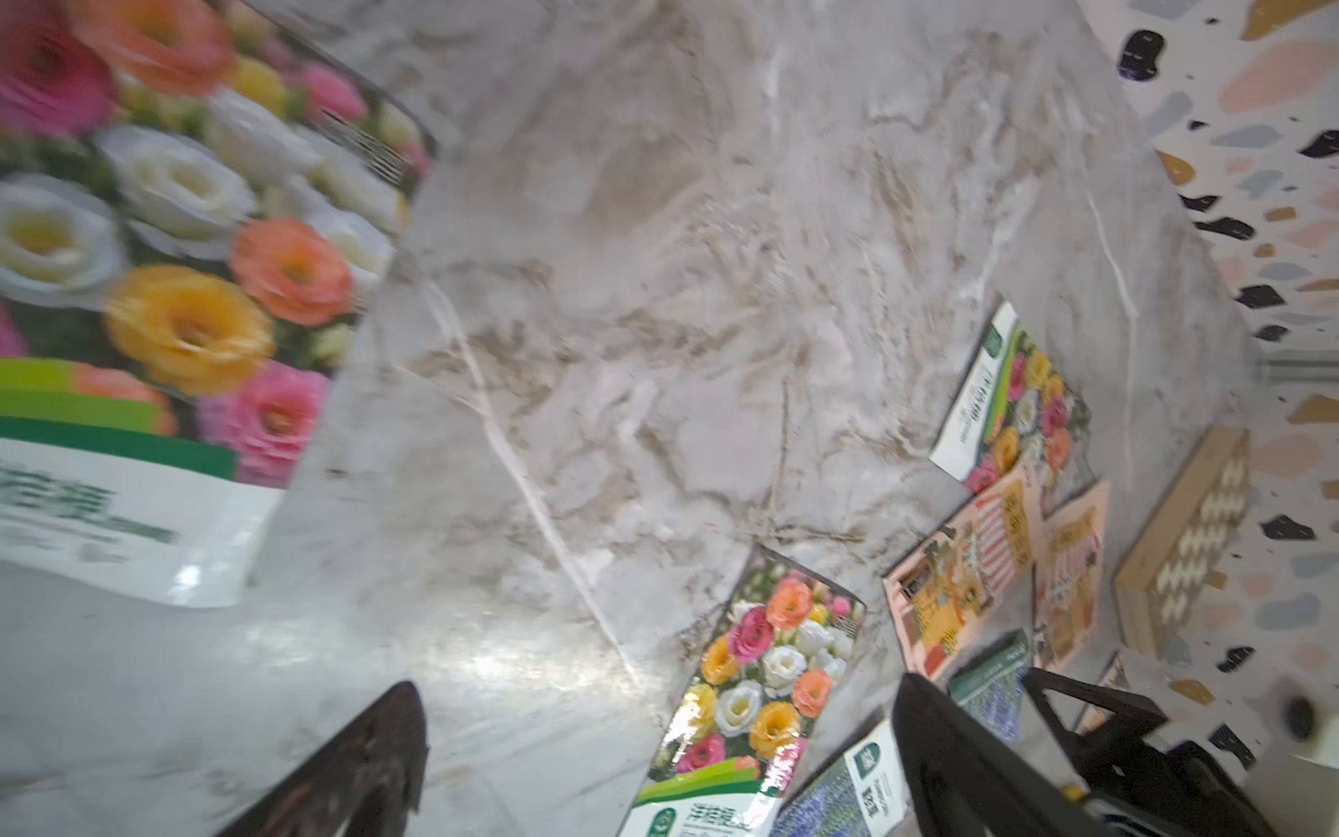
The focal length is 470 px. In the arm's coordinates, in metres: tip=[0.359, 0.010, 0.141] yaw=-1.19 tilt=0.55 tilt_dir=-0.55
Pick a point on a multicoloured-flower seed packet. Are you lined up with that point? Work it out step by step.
Multicoloured-flower seed packet: at (211, 172)
Going straight down, the gripper lands at: (534, 515)
Error right in the picture: about -0.095 m
Error up in the picture: about 0.119 m
Picture right, in the arm's axes = (cos(yaw), sin(yaw)) = (cos(-1.19), sin(-1.19)) = (0.372, -0.928)
Picture up, in the arm's axes = (-sin(yaw), cos(yaw)) = (0.928, 0.372)
Move = error right * picture right + error up * picture up = -0.095 * (0.372, -0.928) + 0.119 * (0.928, 0.372) = (0.075, 0.132) m
New position = tip + move = (0.359, 0.010) + (0.075, 0.132) = (0.434, 0.142) m
Distance to move = sqrt(0.075^2 + 0.132^2) = 0.152 m
Lined up (within 0.02 m)? 0.152 >= 0.02, so no
